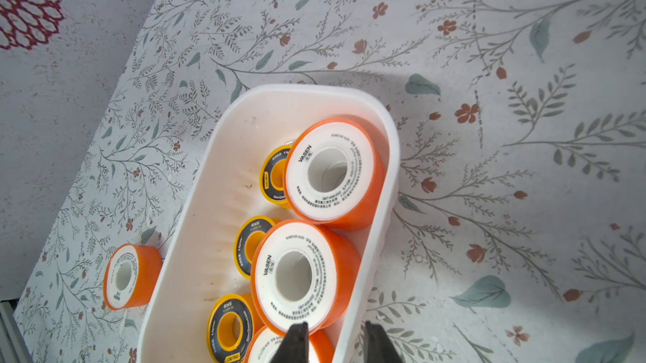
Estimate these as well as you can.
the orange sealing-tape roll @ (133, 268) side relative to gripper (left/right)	Left.
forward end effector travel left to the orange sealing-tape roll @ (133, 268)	0.16 m.
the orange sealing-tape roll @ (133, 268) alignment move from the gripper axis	Left 0.24 m, down 0.11 m.
